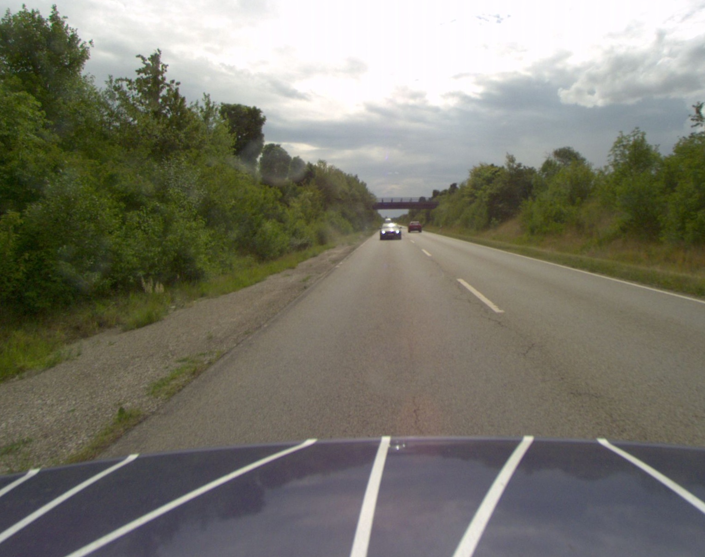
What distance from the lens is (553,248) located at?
2126 centimetres

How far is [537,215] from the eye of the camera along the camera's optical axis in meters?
27.2

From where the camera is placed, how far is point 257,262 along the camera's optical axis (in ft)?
60.5

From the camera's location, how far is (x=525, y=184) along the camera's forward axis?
39116mm

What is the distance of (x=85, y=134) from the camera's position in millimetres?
12470

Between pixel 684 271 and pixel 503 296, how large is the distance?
6919mm

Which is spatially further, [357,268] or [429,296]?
[357,268]

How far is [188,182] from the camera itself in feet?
49.2

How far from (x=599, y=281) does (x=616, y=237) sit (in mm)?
9138

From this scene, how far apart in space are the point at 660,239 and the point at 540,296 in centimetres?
966

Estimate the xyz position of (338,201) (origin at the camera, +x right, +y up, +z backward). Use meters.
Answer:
(-1.94, 11.77, -62.70)

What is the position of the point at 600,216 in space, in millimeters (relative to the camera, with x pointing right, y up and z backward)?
(13507, 3345, -21555)

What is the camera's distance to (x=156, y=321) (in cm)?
847

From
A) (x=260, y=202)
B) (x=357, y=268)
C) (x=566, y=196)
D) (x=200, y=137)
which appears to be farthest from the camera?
(x=566, y=196)

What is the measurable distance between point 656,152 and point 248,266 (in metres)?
22.3

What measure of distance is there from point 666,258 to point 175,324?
14.3 meters

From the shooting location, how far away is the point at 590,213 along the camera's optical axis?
882 inches

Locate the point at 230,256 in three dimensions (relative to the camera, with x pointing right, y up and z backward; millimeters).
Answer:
(-4252, 830, -15319)

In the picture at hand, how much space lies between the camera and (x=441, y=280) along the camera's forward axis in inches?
454

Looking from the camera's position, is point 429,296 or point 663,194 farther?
point 663,194

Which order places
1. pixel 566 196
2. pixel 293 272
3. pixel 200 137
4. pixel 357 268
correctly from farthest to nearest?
pixel 566 196 → pixel 200 137 → pixel 293 272 → pixel 357 268

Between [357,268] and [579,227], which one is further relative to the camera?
[579,227]

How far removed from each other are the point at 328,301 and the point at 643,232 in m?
14.2
